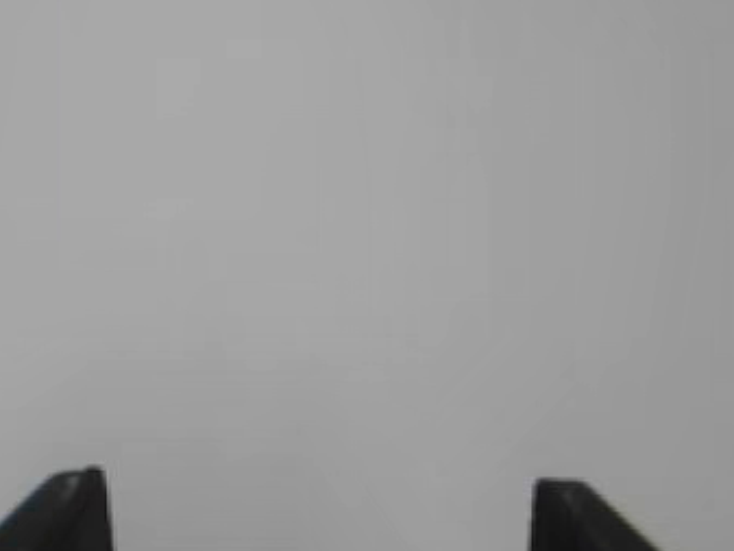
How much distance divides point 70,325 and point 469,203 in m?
0.177

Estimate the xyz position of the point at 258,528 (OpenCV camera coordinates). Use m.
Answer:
(-0.036, 0.083, 0.352)

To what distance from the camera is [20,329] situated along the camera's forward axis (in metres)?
0.396

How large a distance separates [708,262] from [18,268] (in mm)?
281

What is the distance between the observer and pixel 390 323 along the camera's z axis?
41.7cm

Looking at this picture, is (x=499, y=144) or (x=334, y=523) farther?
(x=499, y=144)

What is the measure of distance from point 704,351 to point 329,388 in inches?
5.76

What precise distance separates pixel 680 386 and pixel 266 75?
0.240 m

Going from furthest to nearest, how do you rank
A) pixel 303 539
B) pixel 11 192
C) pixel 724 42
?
pixel 724 42, pixel 11 192, pixel 303 539

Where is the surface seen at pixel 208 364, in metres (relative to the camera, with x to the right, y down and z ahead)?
(-0.059, 0.033, 0.395)

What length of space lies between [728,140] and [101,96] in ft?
0.958

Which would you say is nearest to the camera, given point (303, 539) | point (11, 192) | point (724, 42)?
point (303, 539)

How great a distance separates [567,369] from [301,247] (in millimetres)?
116

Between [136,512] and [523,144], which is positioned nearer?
[136,512]

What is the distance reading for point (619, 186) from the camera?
19.02 inches

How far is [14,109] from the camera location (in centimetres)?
48.0

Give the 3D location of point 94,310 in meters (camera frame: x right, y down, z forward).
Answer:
(-0.105, 0.013, 0.406)

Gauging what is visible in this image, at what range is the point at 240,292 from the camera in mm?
419

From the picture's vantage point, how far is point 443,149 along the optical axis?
490 millimetres

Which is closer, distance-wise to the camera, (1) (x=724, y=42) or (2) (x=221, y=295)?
(2) (x=221, y=295)

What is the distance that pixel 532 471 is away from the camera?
37.8 cm

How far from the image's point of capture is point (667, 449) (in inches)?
15.41

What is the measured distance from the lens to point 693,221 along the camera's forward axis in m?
0.471
